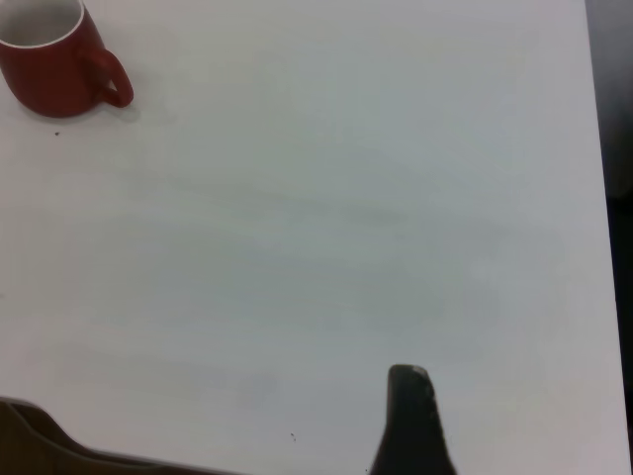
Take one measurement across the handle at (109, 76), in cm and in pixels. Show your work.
Real size ≈ 5.8 cm
Opposite edges: (98, 50), (122, 107)
Size in the image = √((122 − 98)² + (107 − 50)²) = 62 px
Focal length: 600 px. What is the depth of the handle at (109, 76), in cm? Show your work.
Distance from the camera = focal length × real size / size in the image = 600 × 5.8 / 62 = 56.1 cm
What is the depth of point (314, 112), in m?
0.603
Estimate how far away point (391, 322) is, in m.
0.501
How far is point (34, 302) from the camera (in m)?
0.494
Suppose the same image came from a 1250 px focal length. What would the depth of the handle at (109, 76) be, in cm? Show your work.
Distance from the camera = focal length × real size / size in the image = 1250 × 5.8 / 62 = 116.9 cm
